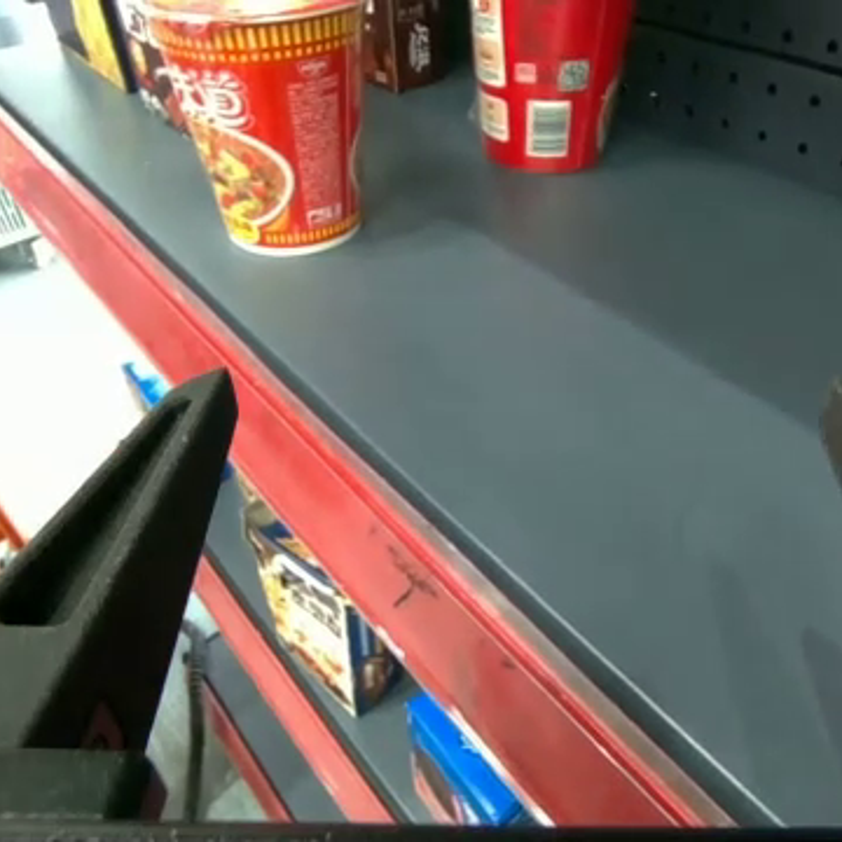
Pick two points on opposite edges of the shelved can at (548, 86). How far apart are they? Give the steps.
Actual size ≈ 7.8 cm
Edge pixels: (478, 86), (618, 86)
Size in pixels = 618 - 478 = 140 px
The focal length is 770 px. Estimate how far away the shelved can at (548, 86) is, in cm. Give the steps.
Distance from the camera = focal length * actual size / size in pixels = 770 * 7.8 / 140 = 42.9 cm
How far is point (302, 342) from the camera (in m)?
0.327
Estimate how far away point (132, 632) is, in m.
0.085
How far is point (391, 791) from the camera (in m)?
0.565
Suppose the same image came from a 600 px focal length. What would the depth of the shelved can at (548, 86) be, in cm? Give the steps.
Distance from the camera = focal length * actual size / size in pixels = 600 * 7.8 / 140 = 33.4 cm
